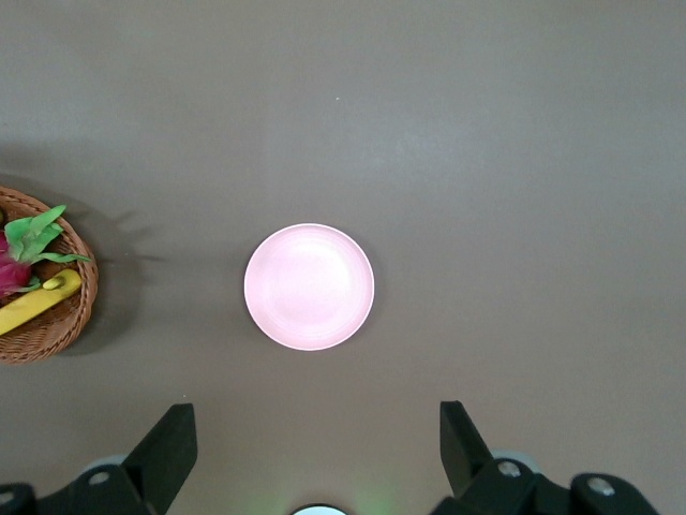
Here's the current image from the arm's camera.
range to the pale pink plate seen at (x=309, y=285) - 64.8cm
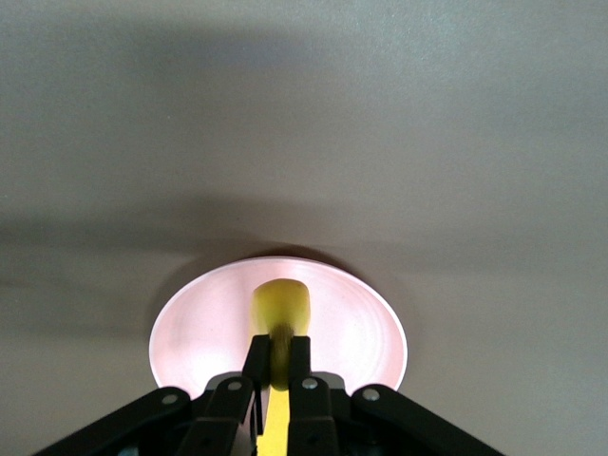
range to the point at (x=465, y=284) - 28.1cm
